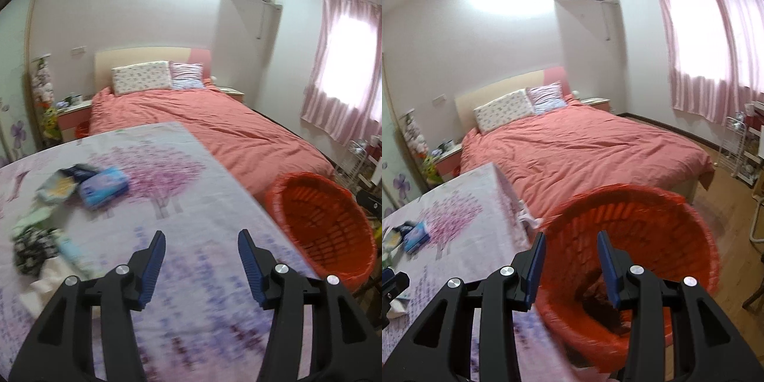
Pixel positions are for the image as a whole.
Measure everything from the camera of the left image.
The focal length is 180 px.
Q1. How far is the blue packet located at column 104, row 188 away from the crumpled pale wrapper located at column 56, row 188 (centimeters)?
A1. 7.6 cm

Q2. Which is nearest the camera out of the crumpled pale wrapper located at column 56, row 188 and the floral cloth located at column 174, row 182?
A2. The crumpled pale wrapper

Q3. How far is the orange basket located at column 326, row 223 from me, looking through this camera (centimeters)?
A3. 36.9 cm

